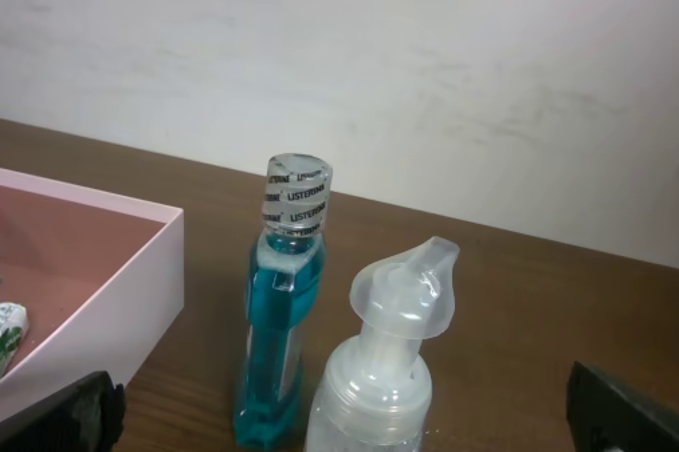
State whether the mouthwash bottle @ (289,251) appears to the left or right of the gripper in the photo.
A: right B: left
B
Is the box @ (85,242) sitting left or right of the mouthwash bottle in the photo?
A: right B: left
B
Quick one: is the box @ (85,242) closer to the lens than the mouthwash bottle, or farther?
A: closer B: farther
B
